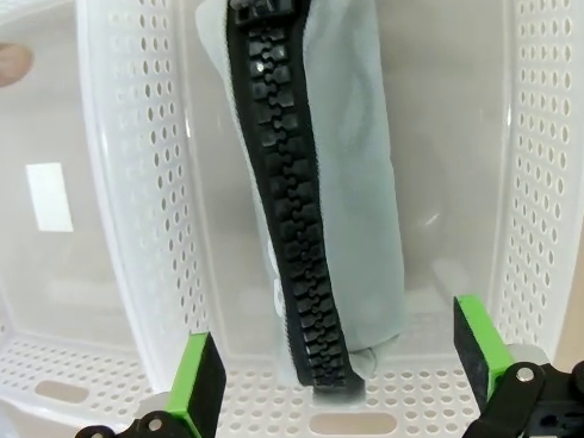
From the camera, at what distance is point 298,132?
144 mm

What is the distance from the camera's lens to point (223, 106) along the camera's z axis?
0.24 metres

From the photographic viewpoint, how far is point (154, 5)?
202mm

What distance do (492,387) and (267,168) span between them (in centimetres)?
9.8

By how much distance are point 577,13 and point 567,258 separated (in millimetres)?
109

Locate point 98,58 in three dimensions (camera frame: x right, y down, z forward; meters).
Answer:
(-0.085, -0.068, 0.166)

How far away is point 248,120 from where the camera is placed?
14.3 cm

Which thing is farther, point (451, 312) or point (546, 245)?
point (451, 312)

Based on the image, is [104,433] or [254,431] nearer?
[104,433]

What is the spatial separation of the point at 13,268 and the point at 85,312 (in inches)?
3.03

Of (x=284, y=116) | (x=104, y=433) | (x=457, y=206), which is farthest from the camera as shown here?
(x=457, y=206)

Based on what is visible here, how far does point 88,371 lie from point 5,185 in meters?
0.16

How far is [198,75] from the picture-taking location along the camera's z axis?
9.29 inches

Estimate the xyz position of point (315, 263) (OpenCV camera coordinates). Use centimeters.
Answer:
(0.8, 1.6, 15.9)

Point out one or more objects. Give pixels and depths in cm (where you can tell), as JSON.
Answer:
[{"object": "pouch", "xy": [334, 183]}, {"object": "white sticker", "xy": [50, 196], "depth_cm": 27.8}]

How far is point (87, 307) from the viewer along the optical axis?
1.010 ft

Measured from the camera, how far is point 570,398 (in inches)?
3.25

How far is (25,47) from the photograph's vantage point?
238 millimetres
